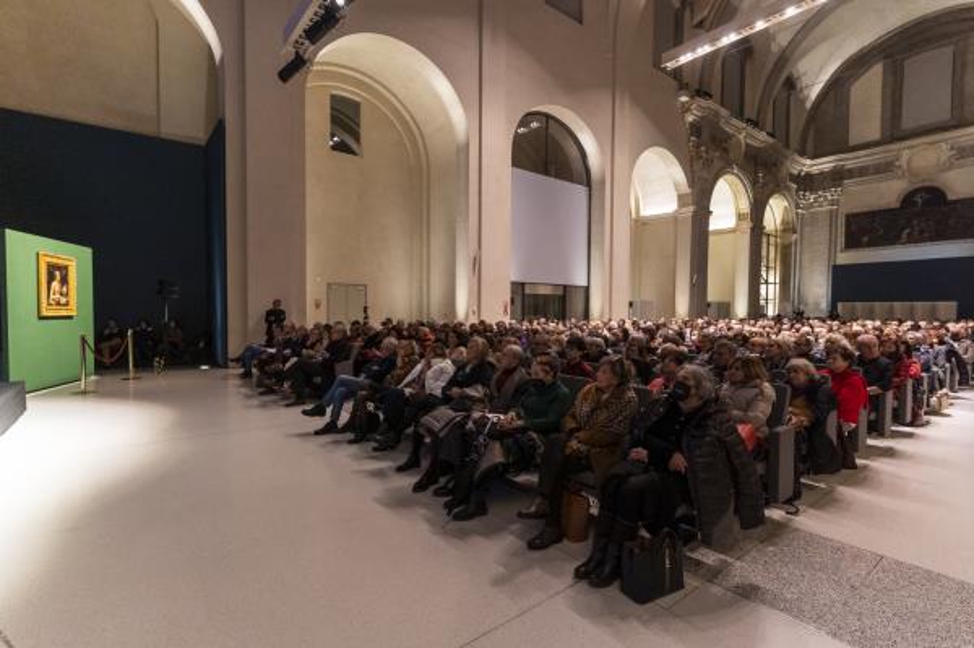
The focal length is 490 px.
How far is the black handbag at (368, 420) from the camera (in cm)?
550.4
